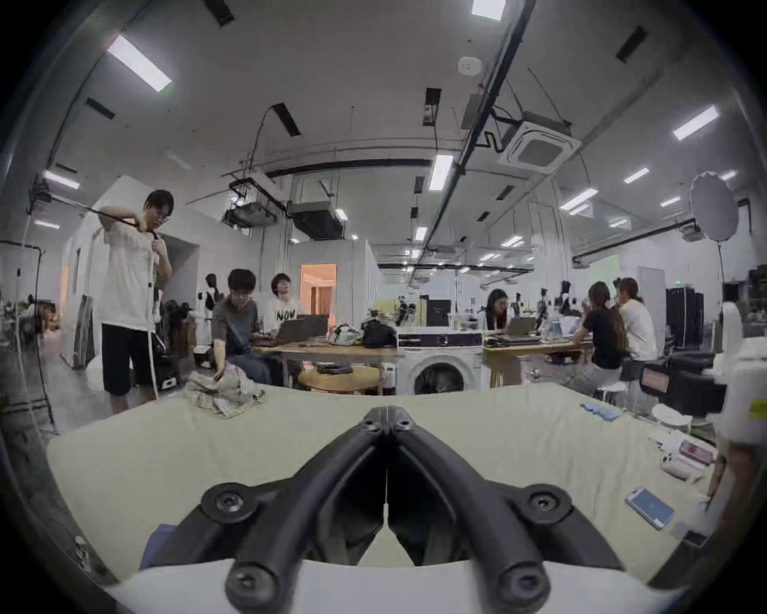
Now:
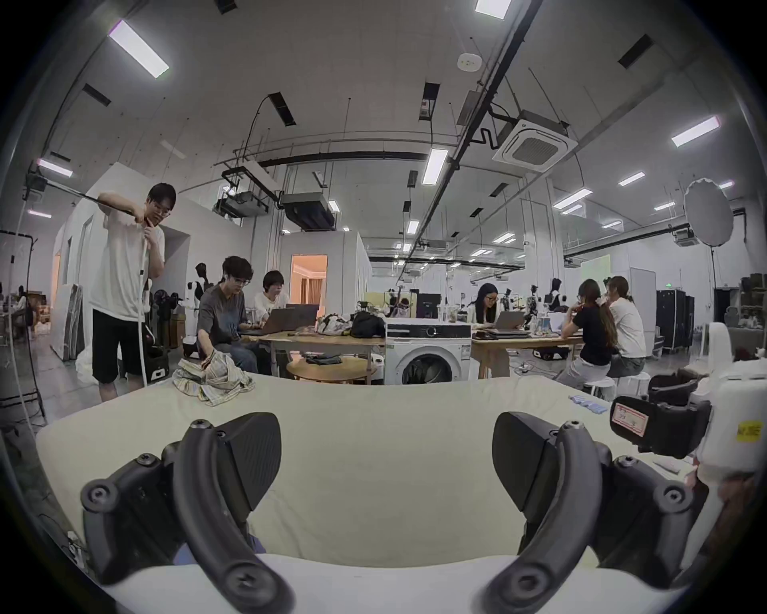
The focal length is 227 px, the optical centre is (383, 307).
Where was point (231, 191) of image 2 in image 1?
[239, 201]
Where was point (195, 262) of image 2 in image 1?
[204, 272]
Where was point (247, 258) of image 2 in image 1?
[256, 270]
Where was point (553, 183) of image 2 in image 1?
[559, 183]
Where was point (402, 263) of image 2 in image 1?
[411, 269]
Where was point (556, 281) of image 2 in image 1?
[566, 283]
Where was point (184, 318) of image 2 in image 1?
[195, 328]
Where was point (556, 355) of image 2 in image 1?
[568, 359]
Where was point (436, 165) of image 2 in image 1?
[441, 171]
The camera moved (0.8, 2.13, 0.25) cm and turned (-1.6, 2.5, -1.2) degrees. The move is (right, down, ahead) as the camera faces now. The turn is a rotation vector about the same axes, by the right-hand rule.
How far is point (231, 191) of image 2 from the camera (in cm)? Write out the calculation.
Same point in image 1: (239, 201)
Lens distortion: too large to triangulate
Estimated depth ≈ 436.7 cm
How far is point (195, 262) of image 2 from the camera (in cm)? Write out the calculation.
Same point in image 1: (204, 272)
Lens distortion: too large to triangulate
Estimated depth ≈ 370.5 cm
